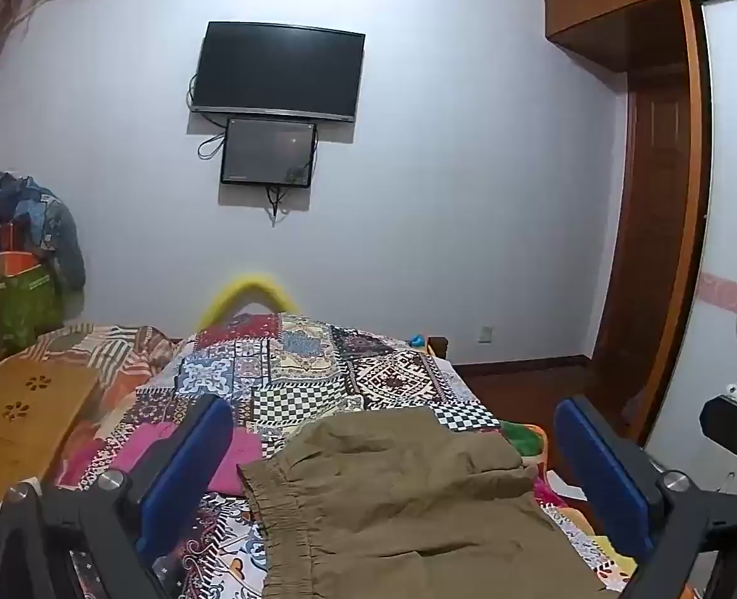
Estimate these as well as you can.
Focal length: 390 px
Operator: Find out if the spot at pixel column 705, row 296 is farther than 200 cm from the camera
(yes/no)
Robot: No
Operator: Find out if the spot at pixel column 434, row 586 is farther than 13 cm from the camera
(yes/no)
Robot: Yes
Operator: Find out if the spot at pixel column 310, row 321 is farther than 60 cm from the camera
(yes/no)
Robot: Yes
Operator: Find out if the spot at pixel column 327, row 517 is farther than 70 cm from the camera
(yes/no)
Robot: No
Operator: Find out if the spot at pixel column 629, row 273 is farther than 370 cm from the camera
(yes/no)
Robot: No
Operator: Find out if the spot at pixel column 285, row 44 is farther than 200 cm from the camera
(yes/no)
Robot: No
